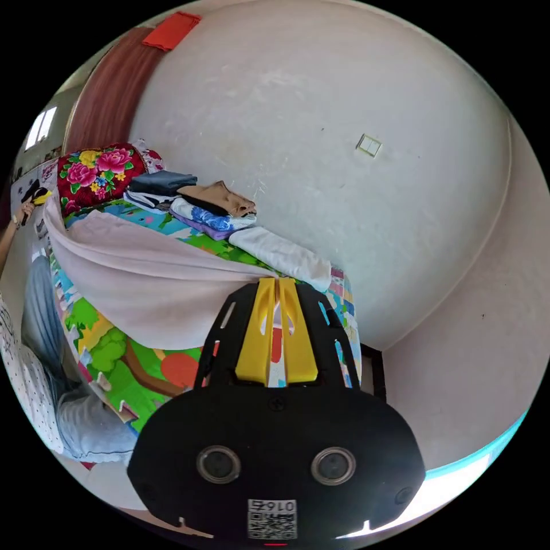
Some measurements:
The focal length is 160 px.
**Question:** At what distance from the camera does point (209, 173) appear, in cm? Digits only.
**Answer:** 109.1

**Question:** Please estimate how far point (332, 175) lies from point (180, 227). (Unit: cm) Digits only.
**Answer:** 101.0

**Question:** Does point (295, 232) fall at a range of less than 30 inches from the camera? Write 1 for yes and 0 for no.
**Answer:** 0

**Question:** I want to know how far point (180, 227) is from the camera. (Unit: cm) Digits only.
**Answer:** 83.6

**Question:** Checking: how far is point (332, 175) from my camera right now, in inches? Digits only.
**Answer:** 35.2

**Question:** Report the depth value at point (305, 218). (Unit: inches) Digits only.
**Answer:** 43.3

